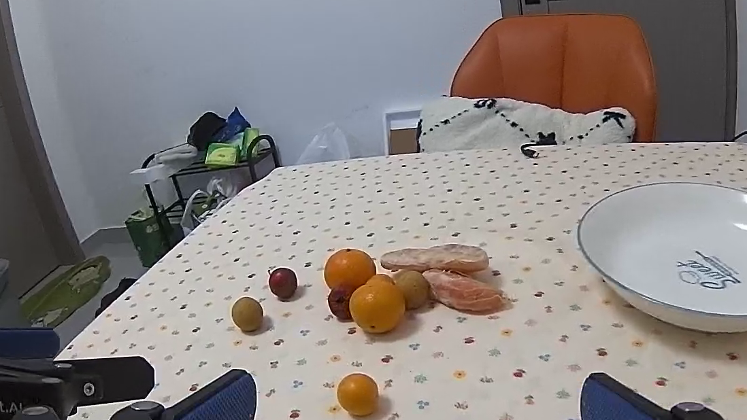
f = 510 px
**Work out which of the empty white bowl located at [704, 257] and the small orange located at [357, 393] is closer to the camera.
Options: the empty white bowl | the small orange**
the small orange

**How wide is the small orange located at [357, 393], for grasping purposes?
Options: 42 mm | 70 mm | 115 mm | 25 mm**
25 mm

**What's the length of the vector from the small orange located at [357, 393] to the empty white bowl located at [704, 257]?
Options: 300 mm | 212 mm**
300 mm

